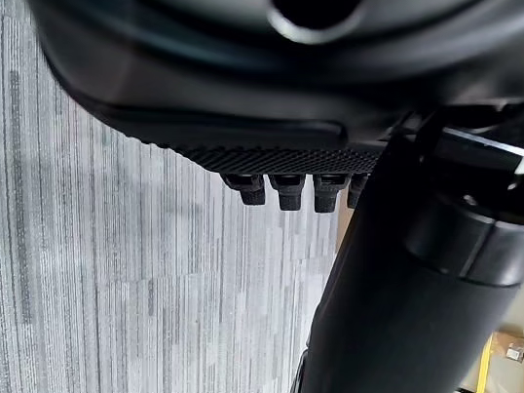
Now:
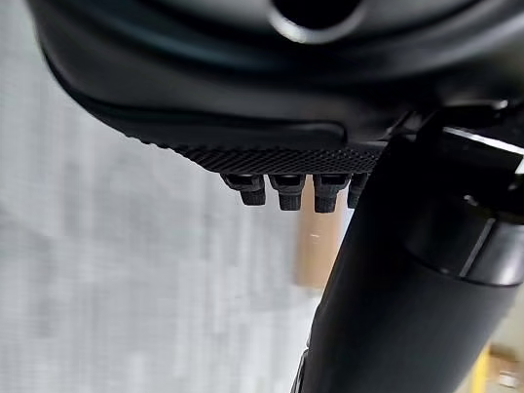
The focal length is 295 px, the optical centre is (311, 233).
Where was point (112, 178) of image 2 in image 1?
hidden
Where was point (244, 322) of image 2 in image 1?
[301, 286]
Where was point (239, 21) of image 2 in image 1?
on the gripper
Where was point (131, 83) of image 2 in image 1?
on the gripper
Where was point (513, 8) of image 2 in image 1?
on the gripper
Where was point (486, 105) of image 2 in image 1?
on the gripper
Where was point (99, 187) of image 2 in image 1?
hidden
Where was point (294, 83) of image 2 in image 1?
on the gripper
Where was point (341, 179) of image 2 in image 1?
on the gripper
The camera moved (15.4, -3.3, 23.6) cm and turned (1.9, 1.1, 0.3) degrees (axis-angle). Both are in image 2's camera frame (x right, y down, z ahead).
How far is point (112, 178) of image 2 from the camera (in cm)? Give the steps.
Same point in image 1: hidden, so can't triangulate
Estimated depth ≈ 59.3 cm
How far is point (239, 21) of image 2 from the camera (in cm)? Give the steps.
Same point in image 1: it moves with the camera, so can't triangulate
Estimated depth ≈ 4.3 cm
